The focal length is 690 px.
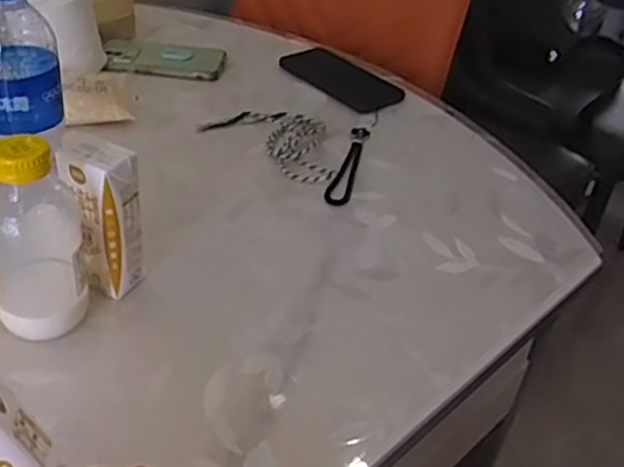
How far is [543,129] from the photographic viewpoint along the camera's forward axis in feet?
4.106

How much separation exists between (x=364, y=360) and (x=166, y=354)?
140mm

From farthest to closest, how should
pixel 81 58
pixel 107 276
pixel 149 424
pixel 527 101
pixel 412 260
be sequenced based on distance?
pixel 527 101 → pixel 81 58 → pixel 412 260 → pixel 107 276 → pixel 149 424

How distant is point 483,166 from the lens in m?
0.719

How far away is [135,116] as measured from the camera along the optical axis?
717 millimetres

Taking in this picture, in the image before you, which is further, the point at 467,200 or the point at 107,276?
the point at 467,200

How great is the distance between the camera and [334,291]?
0.555 m

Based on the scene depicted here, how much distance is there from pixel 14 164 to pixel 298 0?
28.18 inches

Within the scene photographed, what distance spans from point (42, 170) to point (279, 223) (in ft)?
0.808

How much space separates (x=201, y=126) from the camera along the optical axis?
28.60 inches

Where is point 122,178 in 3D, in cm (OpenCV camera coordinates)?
(-13.1, -3.8, 47.0)

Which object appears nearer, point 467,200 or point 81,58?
point 467,200

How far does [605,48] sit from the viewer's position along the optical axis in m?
1.453

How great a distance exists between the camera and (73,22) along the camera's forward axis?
737 mm

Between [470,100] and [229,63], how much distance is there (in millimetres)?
604

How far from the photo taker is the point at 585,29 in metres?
1.982

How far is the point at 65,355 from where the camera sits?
0.474 m

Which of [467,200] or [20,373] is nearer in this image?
[20,373]

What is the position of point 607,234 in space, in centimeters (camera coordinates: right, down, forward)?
(66.1, -0.1, 164.4)

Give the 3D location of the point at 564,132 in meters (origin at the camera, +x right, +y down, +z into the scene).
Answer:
(0.442, -0.179, 1.269)

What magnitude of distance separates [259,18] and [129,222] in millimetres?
686

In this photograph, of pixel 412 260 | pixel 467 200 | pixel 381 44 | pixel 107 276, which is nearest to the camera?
pixel 107 276

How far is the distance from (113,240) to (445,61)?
0.570 meters
